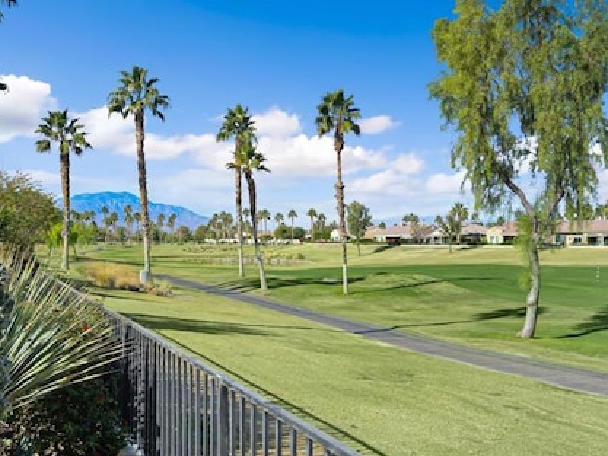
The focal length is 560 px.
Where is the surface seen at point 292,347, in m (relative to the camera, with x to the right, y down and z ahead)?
(-0.29, 3.29, 15.39)

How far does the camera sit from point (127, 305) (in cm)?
2176

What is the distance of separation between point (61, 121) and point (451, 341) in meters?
46.1

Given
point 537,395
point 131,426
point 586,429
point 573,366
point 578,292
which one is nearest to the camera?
point 131,426

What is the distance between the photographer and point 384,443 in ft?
23.5

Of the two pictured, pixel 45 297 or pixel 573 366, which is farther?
pixel 573 366

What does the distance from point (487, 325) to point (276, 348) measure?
58.2 ft

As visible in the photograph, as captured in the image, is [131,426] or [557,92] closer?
[131,426]

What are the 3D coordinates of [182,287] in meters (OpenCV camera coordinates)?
(-9.13, 4.60, 43.99)

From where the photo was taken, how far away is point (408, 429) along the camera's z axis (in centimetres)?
789

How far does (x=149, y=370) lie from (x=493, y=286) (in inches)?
1644

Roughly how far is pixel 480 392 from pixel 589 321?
21.4 meters

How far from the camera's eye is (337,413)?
8.52 metres

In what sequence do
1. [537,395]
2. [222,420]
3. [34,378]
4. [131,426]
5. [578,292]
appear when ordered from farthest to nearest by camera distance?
[578,292] → [537,395] → [131,426] → [34,378] → [222,420]

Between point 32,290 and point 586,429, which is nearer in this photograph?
point 32,290

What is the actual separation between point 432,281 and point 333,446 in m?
44.2

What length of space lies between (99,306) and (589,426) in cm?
821

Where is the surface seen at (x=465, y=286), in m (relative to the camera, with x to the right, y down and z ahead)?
(12.90, 4.64, 43.30)

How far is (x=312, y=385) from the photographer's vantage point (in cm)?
1042

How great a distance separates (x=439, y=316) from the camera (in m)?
32.4

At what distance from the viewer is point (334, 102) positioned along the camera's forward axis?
4548 centimetres

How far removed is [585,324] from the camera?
28203 millimetres

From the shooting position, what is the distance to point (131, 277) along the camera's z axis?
37.3m
